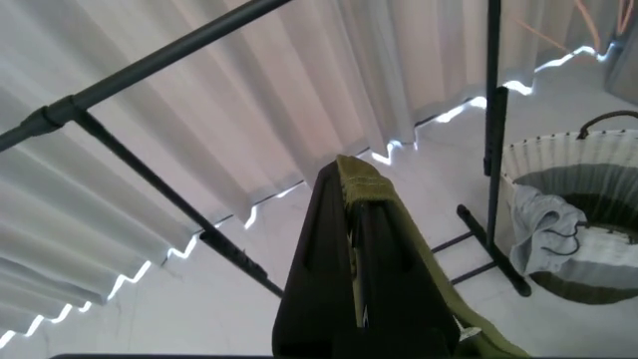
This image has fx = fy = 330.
Point x=621, y=289 sits 2.9 ft from the camera.
Of the two, point x=308, y=29 and point x=103, y=239, the one nearest the camera is point x=308, y=29.
The estimated depth of point x=593, y=106 from the camera is 4.8 ft.
